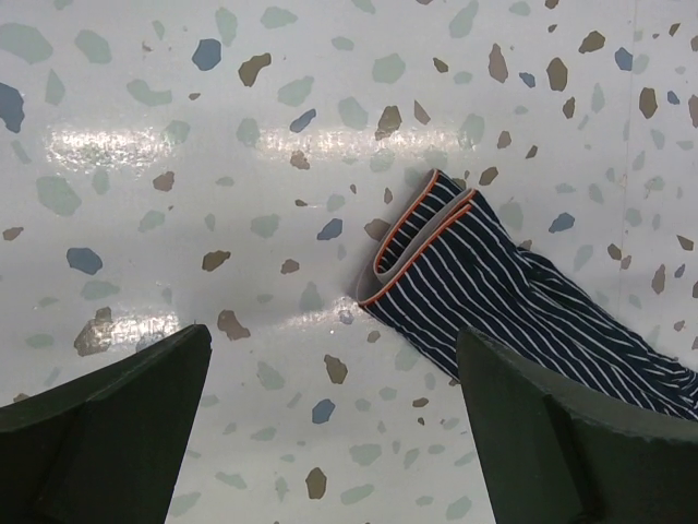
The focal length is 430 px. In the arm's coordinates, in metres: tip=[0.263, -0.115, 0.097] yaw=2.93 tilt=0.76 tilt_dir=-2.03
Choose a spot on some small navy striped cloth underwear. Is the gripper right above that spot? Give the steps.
Small navy striped cloth underwear: at (447, 272)
Going straight down, the gripper lands at: (302, 293)
Gap right in the image ~ 0.073 m
Gap up in the image ~ 0.013 m
Image right, in the arm's axes = (cos(yaw), sin(yaw)) = (cos(2.93), sin(2.93)) = (-0.978, 0.210)
Image up, in the arm's axes = (-sin(yaw), cos(yaw)) = (-0.210, -0.978)
Move = gap right * image right + gap up * image up = 0.073 * (-0.978, 0.210) + 0.013 * (-0.210, -0.978) = (-0.074, 0.003) m
Goal = tip + move = (0.263, -0.115) + (-0.074, 0.003) = (0.189, -0.112) m
Length of the move = sqrt((-0.074)**2 + 0.003**2) = 0.074 m
Lined up (within 0.02 m)? 0.074 >= 0.02, so no
